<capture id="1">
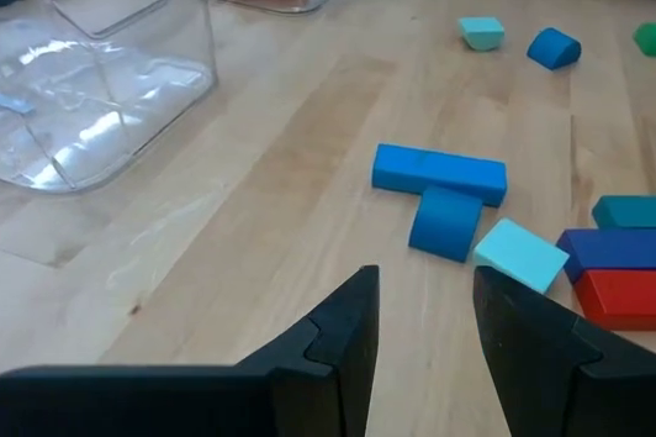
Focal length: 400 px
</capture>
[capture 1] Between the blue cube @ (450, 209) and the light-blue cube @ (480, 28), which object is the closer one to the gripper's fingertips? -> the blue cube
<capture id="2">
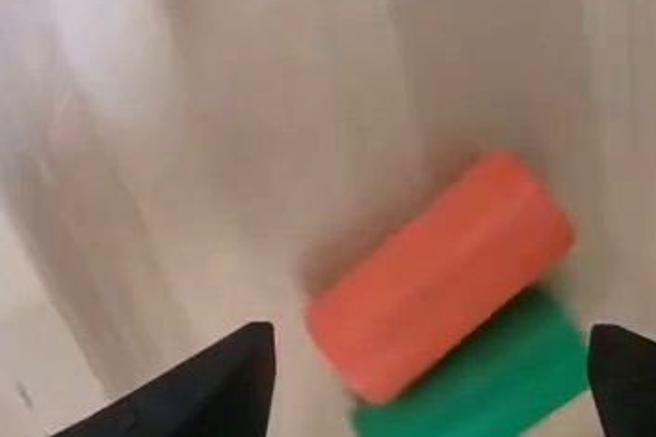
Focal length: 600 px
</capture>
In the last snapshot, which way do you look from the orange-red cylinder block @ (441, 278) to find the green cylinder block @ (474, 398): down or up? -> down
